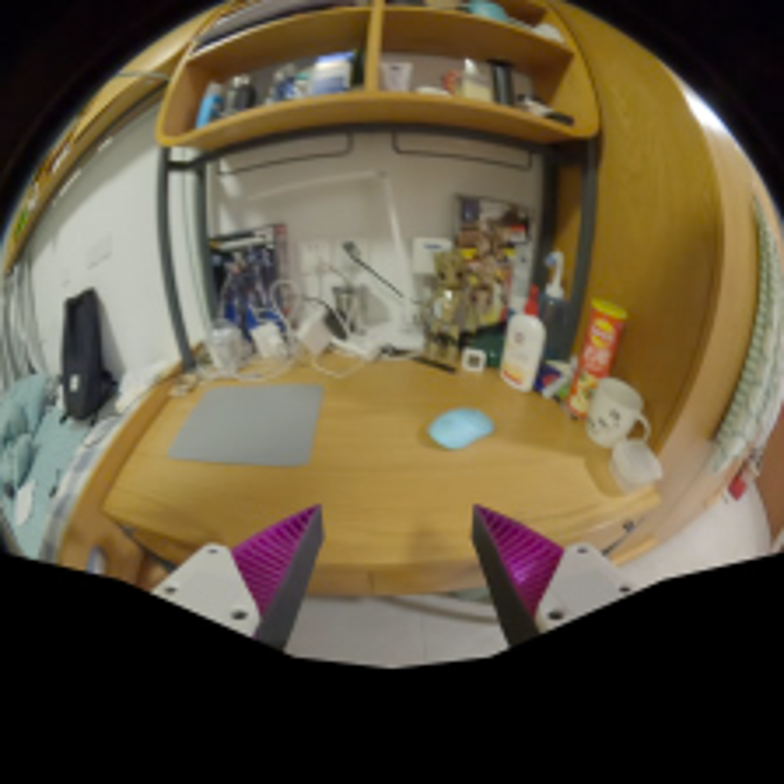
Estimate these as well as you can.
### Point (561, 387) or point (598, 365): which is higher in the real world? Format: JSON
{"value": "point (598, 365)"}

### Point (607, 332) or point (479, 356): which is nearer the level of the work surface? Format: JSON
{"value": "point (479, 356)"}

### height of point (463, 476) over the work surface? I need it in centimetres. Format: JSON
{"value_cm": 0.0}

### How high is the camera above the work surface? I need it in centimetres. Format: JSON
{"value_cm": 32.3}

